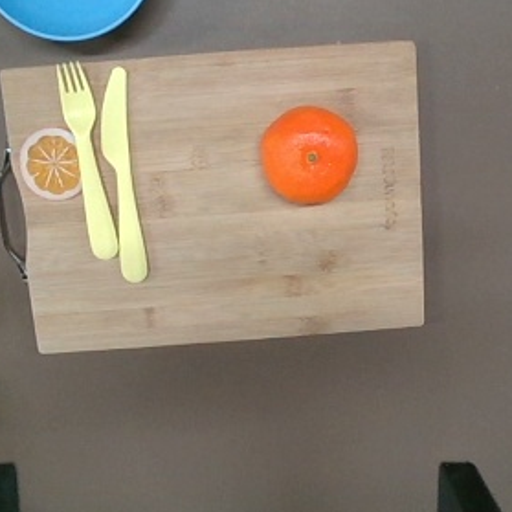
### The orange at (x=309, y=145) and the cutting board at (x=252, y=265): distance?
12.5 cm

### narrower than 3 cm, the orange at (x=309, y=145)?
no

